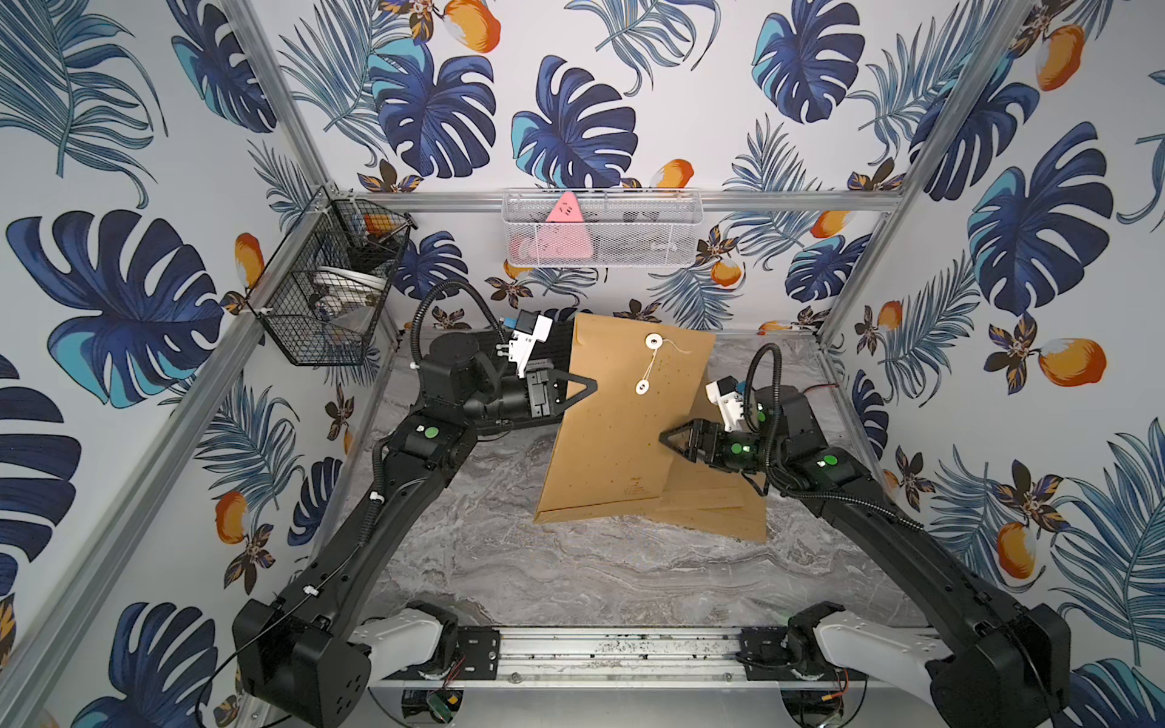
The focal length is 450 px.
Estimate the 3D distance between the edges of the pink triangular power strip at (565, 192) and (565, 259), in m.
0.134
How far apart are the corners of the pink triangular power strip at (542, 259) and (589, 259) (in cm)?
9.6
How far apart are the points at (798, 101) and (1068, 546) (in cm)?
81.0
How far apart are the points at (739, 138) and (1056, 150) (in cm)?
46.0
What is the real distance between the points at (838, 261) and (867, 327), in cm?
17.5
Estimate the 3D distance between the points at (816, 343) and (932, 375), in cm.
39.1
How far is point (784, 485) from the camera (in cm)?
57.8
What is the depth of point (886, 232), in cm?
99.2
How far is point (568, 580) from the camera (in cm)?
84.4
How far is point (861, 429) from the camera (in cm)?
111.3
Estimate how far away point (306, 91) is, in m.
0.807
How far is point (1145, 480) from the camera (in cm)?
53.3
